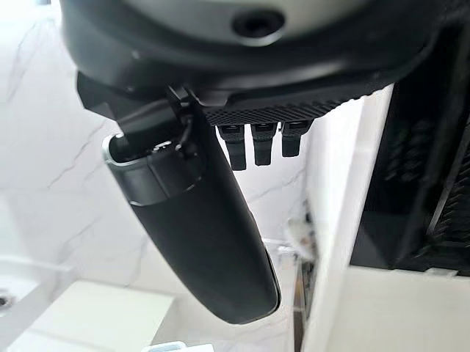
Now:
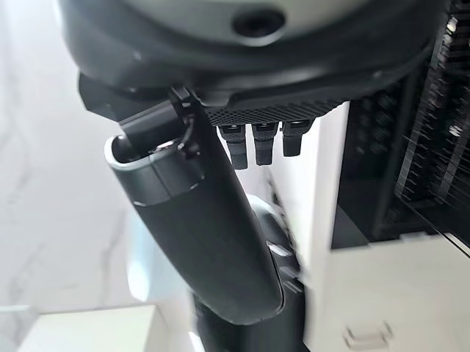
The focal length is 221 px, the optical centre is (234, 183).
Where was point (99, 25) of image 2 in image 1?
on the gripper
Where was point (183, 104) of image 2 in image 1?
on the gripper
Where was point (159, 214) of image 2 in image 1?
on the gripper
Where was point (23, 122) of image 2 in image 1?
hidden
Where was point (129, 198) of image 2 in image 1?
on the gripper
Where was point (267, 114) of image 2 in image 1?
on the gripper
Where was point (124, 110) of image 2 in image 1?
on the gripper
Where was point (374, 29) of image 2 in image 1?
on the gripper
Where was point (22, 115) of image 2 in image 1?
hidden
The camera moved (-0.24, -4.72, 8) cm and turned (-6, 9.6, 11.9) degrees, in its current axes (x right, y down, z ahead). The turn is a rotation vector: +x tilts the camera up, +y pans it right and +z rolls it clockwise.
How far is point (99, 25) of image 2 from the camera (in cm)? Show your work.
In image 1: it moves with the camera, so can't triangulate
Depth ≈ 3.9 cm
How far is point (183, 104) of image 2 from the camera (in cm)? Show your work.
In image 1: it moves with the camera, so can't triangulate
Depth ≈ 5.7 cm
